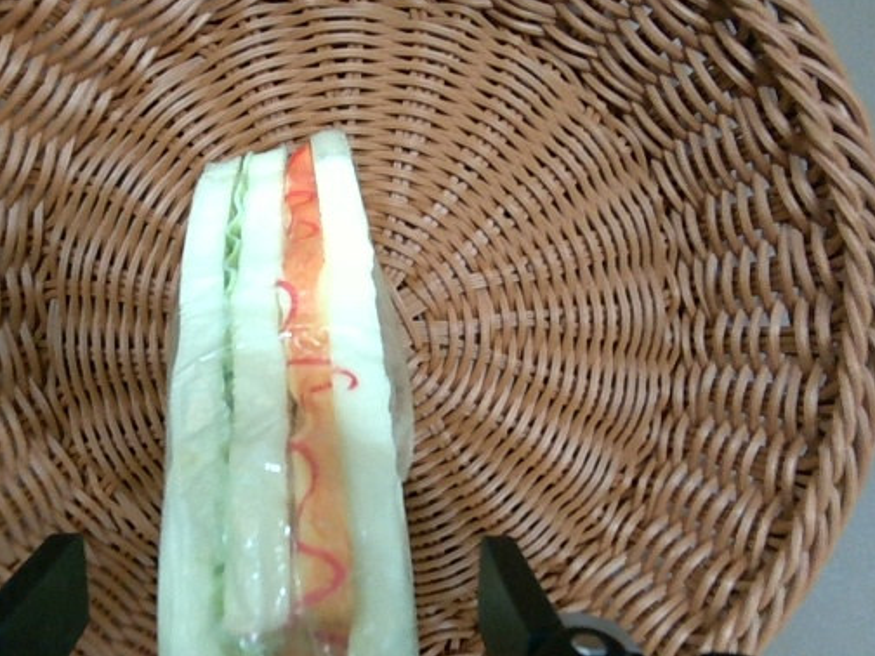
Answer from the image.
Question: how far do I still have to push forward to be even with the basket seen at (610, 252)
Report lengths in mm. Return JSON.
Answer: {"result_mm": 69}

Question: Estimate the sideways and vertical offset of the basket seen at (610, 252) from the gripper's line of sight. Report lengths in mm. Return JSON. Positive means left and up.
Answer: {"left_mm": -102, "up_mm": 68}

Question: you're the gripper. is the sandwich seen at (287, 429) less than 90 mm from your fingertips? Return JSON.
Answer: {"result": true}

